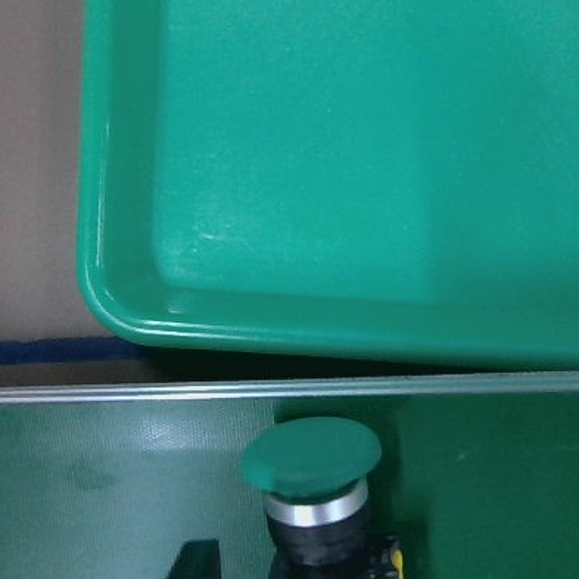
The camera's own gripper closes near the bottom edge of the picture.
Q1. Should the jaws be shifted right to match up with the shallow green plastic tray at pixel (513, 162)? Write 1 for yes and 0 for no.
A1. 1

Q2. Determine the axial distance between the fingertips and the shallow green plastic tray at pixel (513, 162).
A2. 11.4 centimetres

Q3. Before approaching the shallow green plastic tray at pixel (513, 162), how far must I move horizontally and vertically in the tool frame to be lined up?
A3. 5.1 centimetres to the right, 10.3 centimetres up

